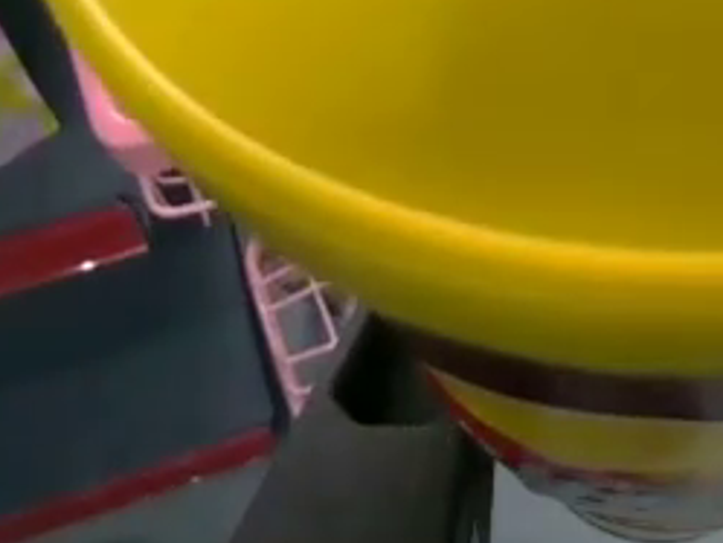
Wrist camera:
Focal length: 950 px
1. Determine the distance from point [158, 306] to point [100, 396].
[a] 1.9 cm [b] 3.3 cm [c] 10.4 cm [d] 5.9 cm
c
2. What's the z-distance of point [193, 254] from the camera?
[a] 739.1 cm [b] 208.7 cm [c] 110.9 cm [d] 392.8 cm
c
3. How far is point [158, 306] from me, looking through this camera?
[a] 109.7 cm [b] 50.7 cm
a
4. How far into the scene is point [277, 405], counting from the camera?
[a] 54.5 cm [b] 103.9 cm
b
5. How far apart, point to point, are point [45, 535] and point [204, 527]?
[a] 71.2 cm [b] 33.7 cm [c] 150.2 cm [d] 16.0 cm
d
6. Give the depth of point [198, 500] relative to the camera.
[a] 68.2 cm [b] 314.8 cm [c] 113.5 cm [d] 189.0 cm
c
7. Depth of point [204, 527] from the viewer?
[a] 69.1 cm [b] 113.2 cm [c] 185.4 cm
b
